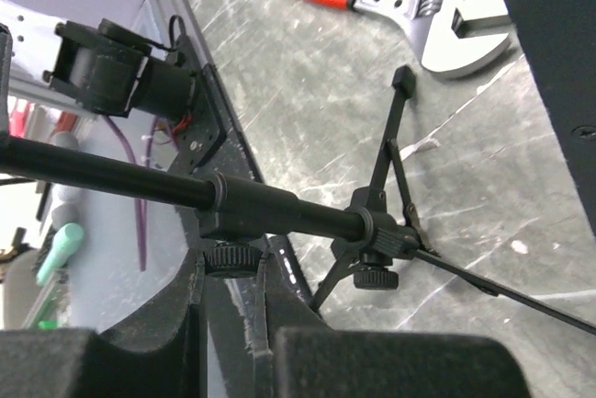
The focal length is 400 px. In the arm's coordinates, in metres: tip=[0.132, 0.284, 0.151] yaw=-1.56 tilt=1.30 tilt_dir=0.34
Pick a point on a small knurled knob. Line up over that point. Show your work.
Small knurled knob: pixel (232, 257)
Going straight down, the gripper lands at: (359, 275)
Offset right in the picture ≈ 0.013 m (as if seen from straight overhead; perspective puts the point's pixel left of the landing spot)
Offset up in the picture ≈ -0.002 m
Picture right, in the arm's axes = (cos(yaw), sin(yaw)) = (cos(-1.56), sin(-1.56)) = (0.011, -1.000)
Picture up, in the arm's axes = (-sin(yaw), cos(yaw)) = (1.000, 0.011)
Move = offset right * picture right + offset up * picture up = 0.013 * (0.011, -1.000) + (-0.002) * (1.000, 0.011) = (-0.002, -0.013) m
Target = tip + move = (0.132, 0.284) + (-0.002, -0.013) = (0.130, 0.271) m
Distance to move = sqrt((-0.002)^2 + (-0.013)^2) = 0.013 m
Lined up before the move (within 0.02 m)? 0.013 < 0.02, so yes
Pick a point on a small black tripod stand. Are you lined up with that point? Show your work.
Small black tripod stand: pixel (392, 243)
Going straight down, the gripper lands at: (359, 275)
Offset right in the picture ≈ 0.020 m
Offset up in the picture ≈ 0.014 m
Picture right, in the arm's axes = (cos(yaw), sin(yaw)) = (cos(-1.56), sin(-1.56)) = (0.011, -1.000)
Picture up, in the arm's axes = (-sin(yaw), cos(yaw)) = (1.000, 0.011)
Move = offset right * picture right + offset up * picture up = 0.020 * (0.011, -1.000) + 0.014 * (1.000, 0.011) = (0.014, -0.020) m
Target = tip + move = (0.132, 0.284) + (0.014, -0.020) = (0.146, 0.264) m
Distance to move = sqrt(0.014^2 + (-0.020)^2) = 0.024 m
Lined up (within 0.02 m)? 0.024 >= 0.02, so no
